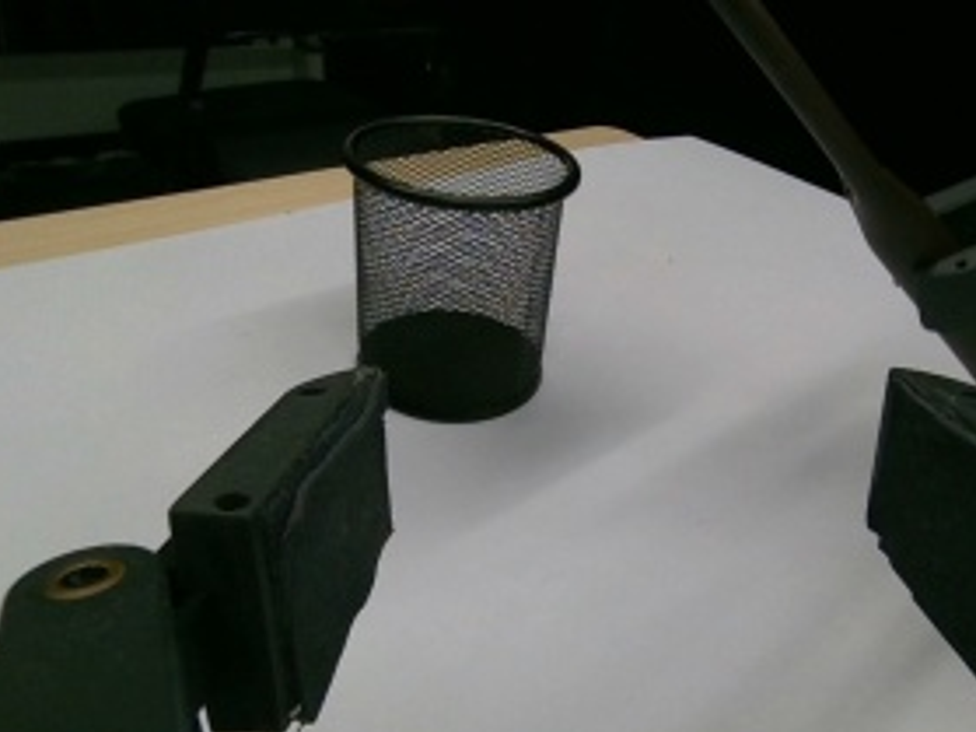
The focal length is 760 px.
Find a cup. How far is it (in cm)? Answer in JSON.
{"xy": [446, 271], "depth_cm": 27.6}
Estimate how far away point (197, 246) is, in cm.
40.3
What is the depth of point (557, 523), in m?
0.281
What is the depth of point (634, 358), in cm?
38.0
